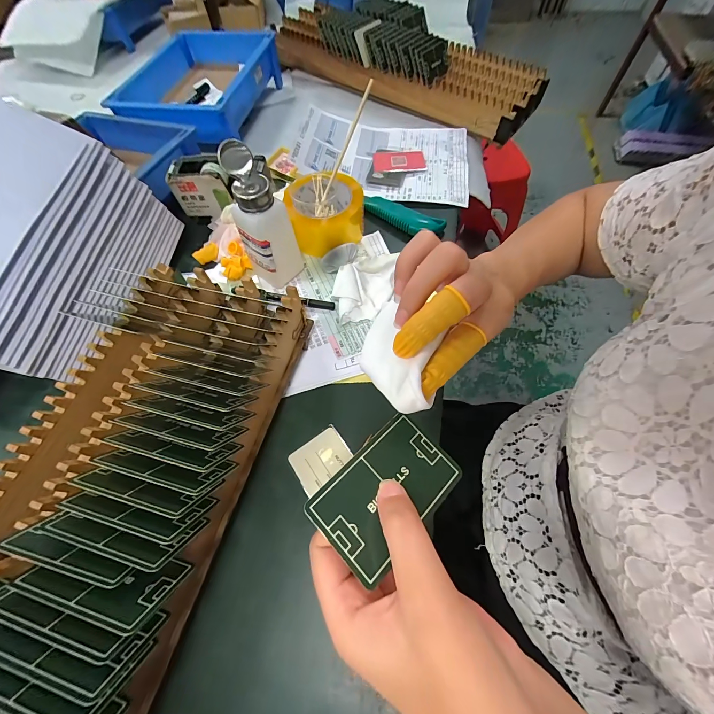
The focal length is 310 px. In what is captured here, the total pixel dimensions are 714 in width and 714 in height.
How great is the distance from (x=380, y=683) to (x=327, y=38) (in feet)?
2.85

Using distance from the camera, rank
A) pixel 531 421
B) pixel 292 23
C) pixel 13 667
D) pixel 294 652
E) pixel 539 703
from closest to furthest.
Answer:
pixel 539 703
pixel 13 667
pixel 294 652
pixel 531 421
pixel 292 23

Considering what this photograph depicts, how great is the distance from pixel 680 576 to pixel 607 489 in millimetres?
61

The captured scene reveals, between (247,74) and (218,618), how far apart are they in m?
0.79

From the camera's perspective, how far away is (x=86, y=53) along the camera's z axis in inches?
27.78

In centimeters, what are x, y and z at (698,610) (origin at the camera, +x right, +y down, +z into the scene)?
(17.0, 12.6, 15.5)

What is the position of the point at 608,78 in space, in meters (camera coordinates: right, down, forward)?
(1.411, -1.560, 1.743)

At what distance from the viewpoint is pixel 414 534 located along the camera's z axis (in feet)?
0.48

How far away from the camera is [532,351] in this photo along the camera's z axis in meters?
1.19

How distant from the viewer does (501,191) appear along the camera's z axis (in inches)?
38.35

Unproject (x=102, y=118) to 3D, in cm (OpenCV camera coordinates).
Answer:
(-39.9, -37.5, 48.9)

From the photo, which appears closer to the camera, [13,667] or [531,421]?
[13,667]

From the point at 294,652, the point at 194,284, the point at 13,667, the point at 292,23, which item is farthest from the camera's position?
the point at 292,23

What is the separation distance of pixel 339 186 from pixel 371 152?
16.8cm

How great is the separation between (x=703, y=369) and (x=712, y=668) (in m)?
0.15

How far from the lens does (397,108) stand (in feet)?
2.01

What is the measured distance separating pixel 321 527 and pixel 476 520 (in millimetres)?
340

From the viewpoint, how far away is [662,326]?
8.31 inches

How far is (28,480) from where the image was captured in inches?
10.03

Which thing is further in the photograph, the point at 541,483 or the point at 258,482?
the point at 541,483

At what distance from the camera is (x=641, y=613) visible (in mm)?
180

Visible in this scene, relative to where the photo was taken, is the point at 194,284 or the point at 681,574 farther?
the point at 194,284

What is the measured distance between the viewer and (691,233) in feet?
0.68
